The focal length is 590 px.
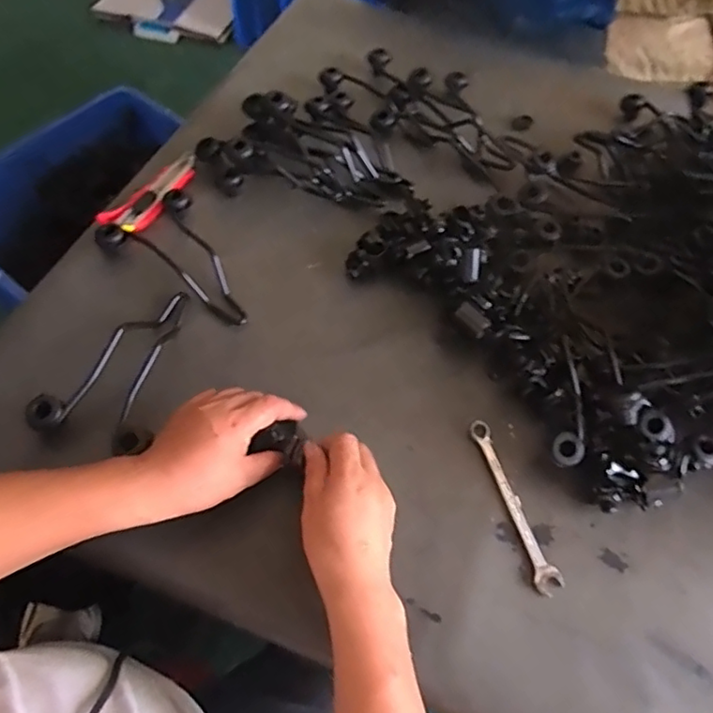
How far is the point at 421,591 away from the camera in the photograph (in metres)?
0.506

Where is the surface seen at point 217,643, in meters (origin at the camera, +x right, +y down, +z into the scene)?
(-0.250, 0.513, 1.053)

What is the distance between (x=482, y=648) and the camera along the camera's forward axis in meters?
0.481

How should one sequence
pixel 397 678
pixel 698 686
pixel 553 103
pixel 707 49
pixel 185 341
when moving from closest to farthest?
1. pixel 397 678
2. pixel 698 686
3. pixel 185 341
4. pixel 553 103
5. pixel 707 49

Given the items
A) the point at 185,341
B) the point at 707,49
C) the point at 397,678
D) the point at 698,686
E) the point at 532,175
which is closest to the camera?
the point at 397,678

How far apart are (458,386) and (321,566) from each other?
0.839 ft

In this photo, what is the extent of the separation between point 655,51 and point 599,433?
62.50 inches

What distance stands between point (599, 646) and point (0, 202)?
60.77 inches

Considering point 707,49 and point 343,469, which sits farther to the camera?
point 707,49

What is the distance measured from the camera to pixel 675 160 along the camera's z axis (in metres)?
0.769

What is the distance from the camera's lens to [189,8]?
84.21 inches

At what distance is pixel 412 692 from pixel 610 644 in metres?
0.193

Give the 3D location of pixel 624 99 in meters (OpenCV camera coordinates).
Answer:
(0.386, -0.370, 0.848)

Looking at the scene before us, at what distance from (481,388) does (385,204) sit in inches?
10.49

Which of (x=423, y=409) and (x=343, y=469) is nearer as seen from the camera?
(x=343, y=469)

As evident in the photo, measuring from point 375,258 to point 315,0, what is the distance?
1.888 feet

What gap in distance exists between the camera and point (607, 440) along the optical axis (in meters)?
0.572

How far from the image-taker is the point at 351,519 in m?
0.460

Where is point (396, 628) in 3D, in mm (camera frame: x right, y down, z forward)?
(29, 199, 431)

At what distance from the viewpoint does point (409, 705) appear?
40.2cm

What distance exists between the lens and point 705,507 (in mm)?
558

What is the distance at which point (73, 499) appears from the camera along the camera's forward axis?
1.467ft

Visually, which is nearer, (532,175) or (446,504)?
(446,504)
